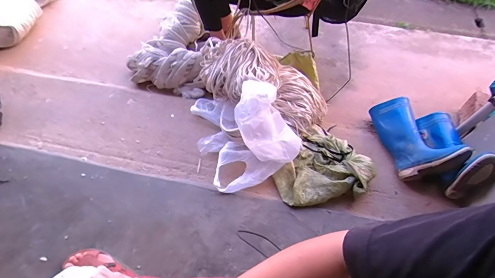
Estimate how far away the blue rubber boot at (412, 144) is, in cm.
104.5
